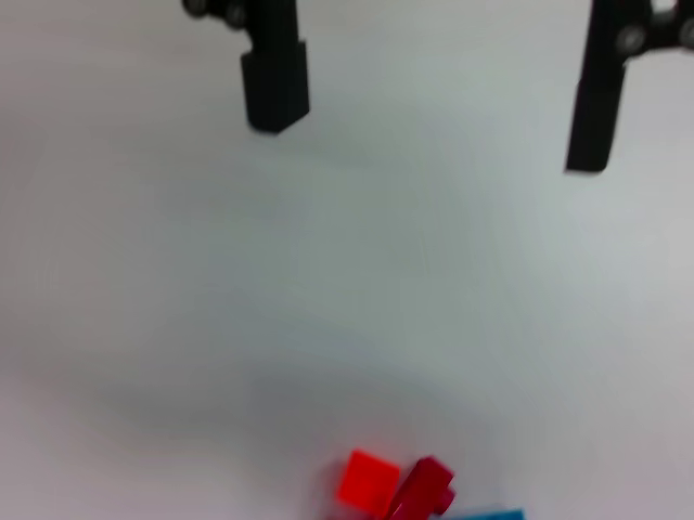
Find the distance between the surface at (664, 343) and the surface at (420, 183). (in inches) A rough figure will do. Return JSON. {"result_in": 4}
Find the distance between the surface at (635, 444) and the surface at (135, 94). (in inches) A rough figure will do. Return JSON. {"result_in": 8}
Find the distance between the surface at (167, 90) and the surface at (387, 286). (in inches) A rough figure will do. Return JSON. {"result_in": 4}
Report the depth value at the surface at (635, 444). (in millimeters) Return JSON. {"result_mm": 221}
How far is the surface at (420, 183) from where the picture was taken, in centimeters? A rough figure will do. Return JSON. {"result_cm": 25}
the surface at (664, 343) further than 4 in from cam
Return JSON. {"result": true}
